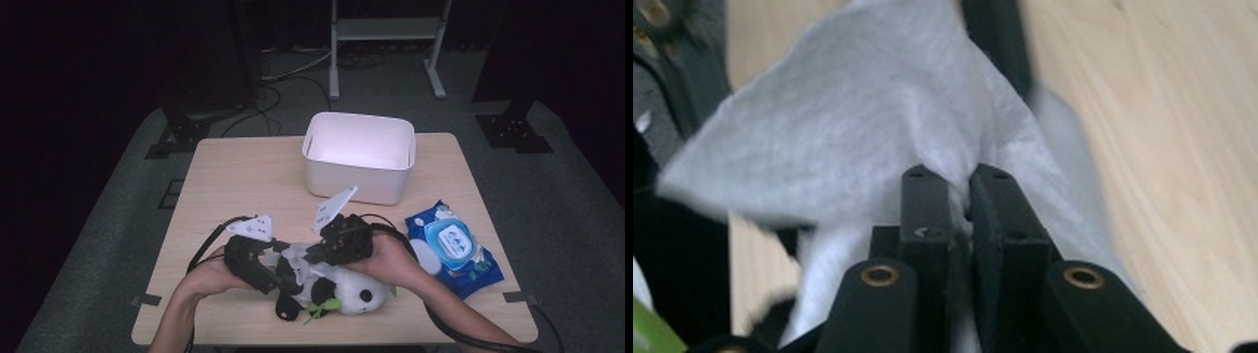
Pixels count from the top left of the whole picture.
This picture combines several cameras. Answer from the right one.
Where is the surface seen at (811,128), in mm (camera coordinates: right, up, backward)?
(-31, 11, -104)

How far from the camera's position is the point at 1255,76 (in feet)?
0.965

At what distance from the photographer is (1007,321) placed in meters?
0.078

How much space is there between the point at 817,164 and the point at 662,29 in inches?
1.83

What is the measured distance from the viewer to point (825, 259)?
0.344ft

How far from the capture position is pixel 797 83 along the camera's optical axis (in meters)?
0.102

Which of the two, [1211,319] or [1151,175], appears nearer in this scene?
[1211,319]

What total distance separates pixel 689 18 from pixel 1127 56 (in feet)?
0.865

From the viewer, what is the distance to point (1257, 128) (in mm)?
280

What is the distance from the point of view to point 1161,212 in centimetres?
25.9

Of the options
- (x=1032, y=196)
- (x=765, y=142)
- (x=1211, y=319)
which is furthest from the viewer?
(x=1211, y=319)

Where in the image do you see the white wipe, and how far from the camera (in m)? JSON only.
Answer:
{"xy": [849, 124], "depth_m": 0.107}

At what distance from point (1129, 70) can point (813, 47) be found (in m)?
0.241

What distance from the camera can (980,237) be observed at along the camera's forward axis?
0.288ft

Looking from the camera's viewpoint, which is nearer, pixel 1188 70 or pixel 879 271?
pixel 879 271

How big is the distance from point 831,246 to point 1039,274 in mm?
51

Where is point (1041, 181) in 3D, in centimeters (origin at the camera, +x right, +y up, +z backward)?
(2.6, -0.1, -13.1)

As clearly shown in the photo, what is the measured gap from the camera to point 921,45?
0.111 metres
